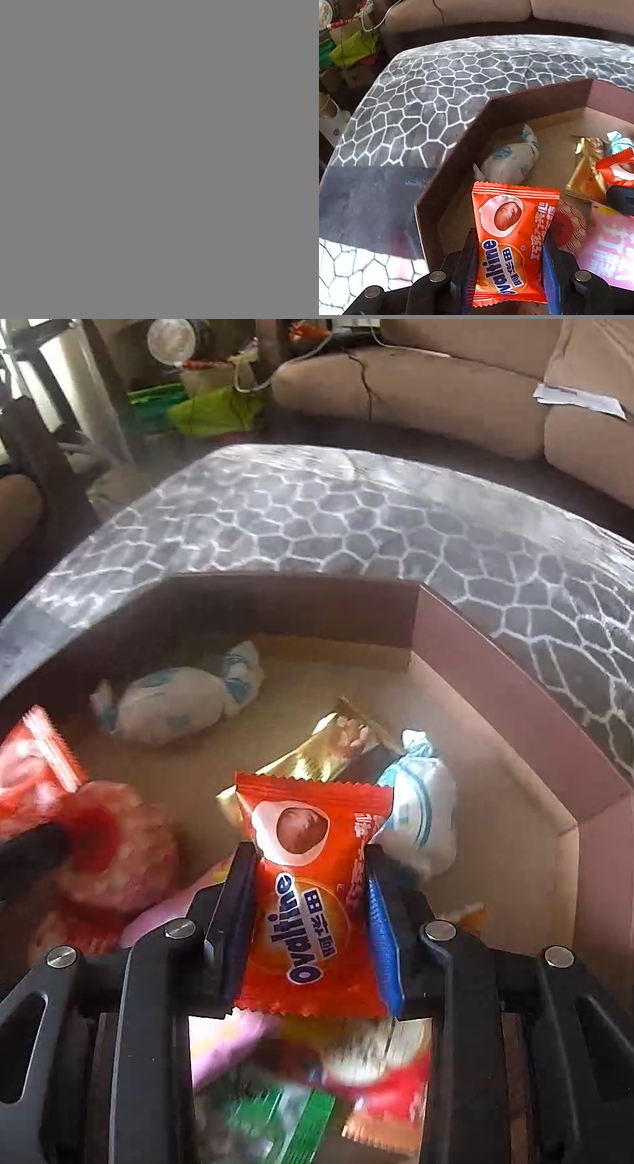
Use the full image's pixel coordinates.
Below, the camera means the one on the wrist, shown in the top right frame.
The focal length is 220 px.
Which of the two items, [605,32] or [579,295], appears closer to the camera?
[579,295]

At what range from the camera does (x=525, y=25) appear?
75.7 cm

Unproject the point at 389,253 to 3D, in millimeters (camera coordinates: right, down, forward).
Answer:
(-84, 86, 180)

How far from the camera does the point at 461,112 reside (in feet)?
0.890

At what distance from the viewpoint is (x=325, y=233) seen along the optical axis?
201 millimetres

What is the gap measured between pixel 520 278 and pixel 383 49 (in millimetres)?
1214

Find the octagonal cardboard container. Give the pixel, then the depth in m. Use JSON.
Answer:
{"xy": [453, 179], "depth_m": 0.161}

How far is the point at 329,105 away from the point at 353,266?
97.5cm

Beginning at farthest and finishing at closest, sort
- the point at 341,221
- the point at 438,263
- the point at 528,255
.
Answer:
the point at 341,221 → the point at 438,263 → the point at 528,255

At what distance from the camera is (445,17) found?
2.440 ft

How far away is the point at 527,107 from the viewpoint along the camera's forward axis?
7.58 inches

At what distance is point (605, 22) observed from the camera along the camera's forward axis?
0.662 m

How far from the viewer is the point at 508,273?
0.300ft

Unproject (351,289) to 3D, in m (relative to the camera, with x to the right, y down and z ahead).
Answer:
(-0.130, 0.123, 0.162)

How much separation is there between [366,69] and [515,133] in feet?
3.800

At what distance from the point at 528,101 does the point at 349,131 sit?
26.0 cm

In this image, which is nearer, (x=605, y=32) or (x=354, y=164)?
(x=354, y=164)

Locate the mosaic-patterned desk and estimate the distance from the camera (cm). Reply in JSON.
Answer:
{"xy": [439, 72], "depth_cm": 33.5}

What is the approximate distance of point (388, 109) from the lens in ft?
0.988
